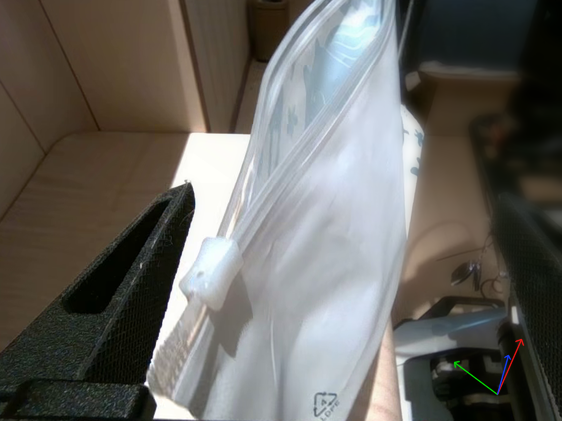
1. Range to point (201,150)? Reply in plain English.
45.4 centimetres.
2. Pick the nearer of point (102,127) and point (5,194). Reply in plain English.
Closer: point (5,194)
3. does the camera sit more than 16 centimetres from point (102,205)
Yes.
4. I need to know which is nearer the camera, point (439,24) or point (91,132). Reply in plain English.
point (91,132)
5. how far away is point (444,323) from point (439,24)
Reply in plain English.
The distance is about 93.9 centimetres.
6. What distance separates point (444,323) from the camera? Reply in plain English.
It's about 84.9 centimetres away.
